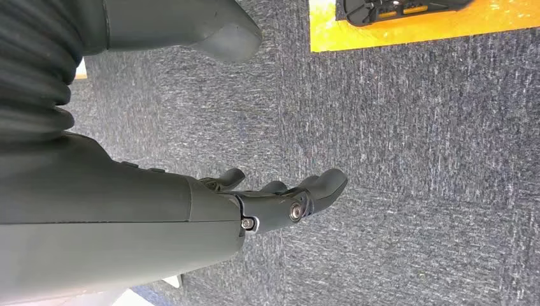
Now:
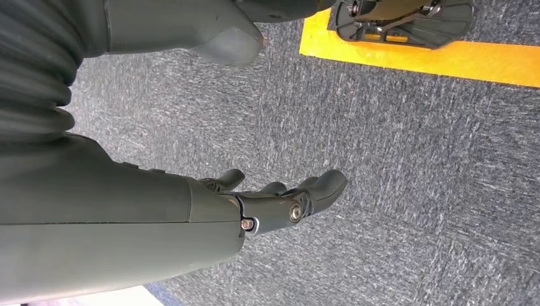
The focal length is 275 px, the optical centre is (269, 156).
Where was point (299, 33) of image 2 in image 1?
[307, 31]
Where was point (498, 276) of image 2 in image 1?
out of view
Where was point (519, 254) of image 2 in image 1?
out of view
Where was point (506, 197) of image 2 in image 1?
out of view
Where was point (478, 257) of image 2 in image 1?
out of view
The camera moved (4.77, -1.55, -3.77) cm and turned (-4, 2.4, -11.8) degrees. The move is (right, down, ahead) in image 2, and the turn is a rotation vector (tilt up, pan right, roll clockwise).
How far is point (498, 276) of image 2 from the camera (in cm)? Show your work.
Match in image 1: out of view, so can't triangulate
Estimated depth ≈ 51.8 cm
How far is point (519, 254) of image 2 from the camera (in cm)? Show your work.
Match in image 1: out of view, so can't triangulate
Estimated depth ≈ 49.6 cm
